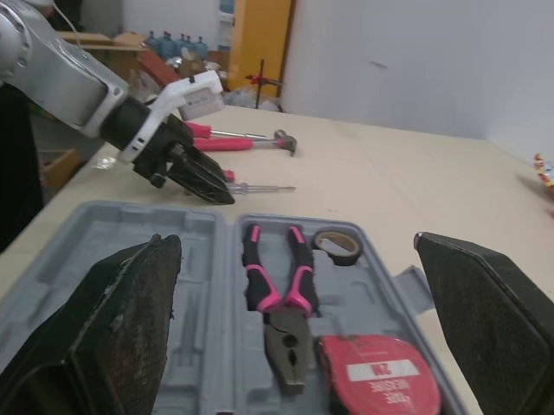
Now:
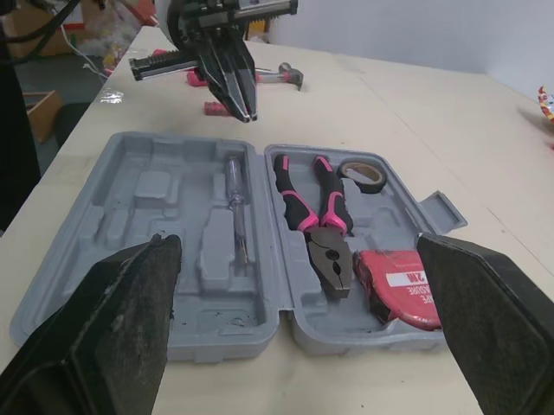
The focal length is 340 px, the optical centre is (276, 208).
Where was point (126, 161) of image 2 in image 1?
[93, 231]
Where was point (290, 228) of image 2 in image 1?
[248, 309]
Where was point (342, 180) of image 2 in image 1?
[313, 252]
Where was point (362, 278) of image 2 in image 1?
[324, 368]
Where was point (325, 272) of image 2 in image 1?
[279, 363]
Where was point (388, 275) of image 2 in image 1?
[349, 366]
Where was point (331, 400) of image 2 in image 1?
out of view
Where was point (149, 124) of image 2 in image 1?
[127, 192]
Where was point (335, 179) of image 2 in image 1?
[308, 250]
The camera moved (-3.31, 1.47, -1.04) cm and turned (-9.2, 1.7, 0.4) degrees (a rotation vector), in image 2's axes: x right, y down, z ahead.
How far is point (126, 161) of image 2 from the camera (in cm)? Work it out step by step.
In image 1: (93, 231)
Lens distortion: small
Corrected for the turn = (93, 231) rotated by (9.2, -1.7, -0.4) degrees = (79, 178)
Parallax in x = 79 - 126 = -47 px
Pixels from centre = 79 - 276 = -197 px
Depth = (focal length * move right - pixels from centre * move ahead) / parallax = (340 * (-3.31) - (-197) * (-1.04)) / (-47) = (-1125.4 - 204.88) / (-47) = -1330.28 / (-47) = 28.3 cm
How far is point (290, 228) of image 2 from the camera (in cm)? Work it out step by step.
In image 1: (248, 309)
Lens distortion: small
Corrected for the turn = (248, 309) rotated by (9.2, -1.7, -0.4) degrees = (239, 252)
Parallax in x = 239 - 290 = -51 px
Pixels from centre = 239 - 276 = -37 px
Depth = (focal length * move right - pixels from centre * move ahead) / parallax = (340 * (-3.31) - (-37) * (-1.04)) / (-51) = (-1125.4 - 38.48) / (-51) = -1163.88 / (-51) = 22.8 cm
